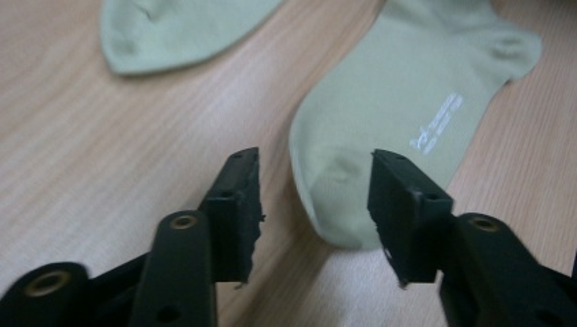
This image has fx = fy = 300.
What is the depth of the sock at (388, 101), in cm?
15.1
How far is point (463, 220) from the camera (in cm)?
6.9
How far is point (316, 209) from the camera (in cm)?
12.3
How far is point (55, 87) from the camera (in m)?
0.132
